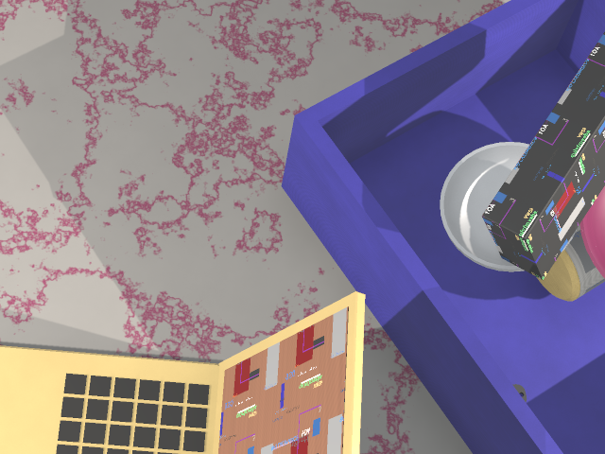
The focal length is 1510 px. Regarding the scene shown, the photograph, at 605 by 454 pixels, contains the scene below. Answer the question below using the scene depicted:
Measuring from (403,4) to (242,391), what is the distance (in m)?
0.417

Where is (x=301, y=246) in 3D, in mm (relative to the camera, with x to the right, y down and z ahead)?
(-1, 16, 1249)

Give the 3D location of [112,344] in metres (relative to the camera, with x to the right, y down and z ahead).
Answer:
(-0.151, 0.093, 1.195)

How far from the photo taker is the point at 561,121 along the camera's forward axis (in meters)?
1.108

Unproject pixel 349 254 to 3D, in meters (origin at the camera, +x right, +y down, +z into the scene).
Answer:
(0.037, 0.022, 1.209)

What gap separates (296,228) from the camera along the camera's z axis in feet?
4.119

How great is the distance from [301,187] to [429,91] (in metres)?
0.136

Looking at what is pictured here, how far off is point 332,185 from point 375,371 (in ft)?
0.514

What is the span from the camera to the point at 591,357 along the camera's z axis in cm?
122.8

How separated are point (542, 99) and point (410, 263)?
28.5cm

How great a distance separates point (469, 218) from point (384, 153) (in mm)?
115

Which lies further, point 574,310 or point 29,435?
point 574,310

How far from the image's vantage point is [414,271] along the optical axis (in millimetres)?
1116

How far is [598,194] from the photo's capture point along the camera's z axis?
3.823ft

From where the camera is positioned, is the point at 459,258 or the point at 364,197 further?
the point at 459,258

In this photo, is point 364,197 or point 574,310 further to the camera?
point 574,310

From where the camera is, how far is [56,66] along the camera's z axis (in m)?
1.300

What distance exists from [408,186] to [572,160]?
8.46 inches

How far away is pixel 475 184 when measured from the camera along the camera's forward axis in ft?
4.003

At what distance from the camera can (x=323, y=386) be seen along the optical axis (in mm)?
1044

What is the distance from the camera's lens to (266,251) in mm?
1244
